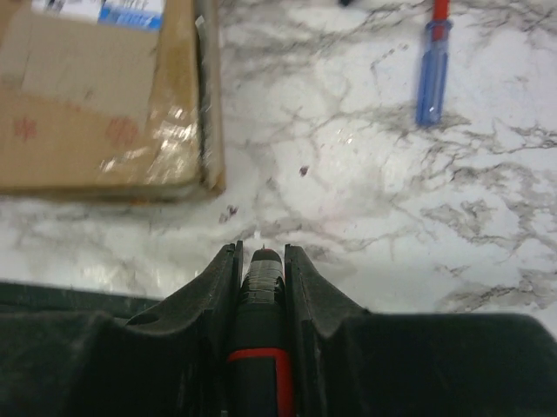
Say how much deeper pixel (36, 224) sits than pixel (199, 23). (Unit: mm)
123
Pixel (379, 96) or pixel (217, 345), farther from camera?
pixel (379, 96)
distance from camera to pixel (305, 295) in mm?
90
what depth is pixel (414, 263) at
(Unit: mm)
334
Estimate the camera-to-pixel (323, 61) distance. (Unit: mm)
329
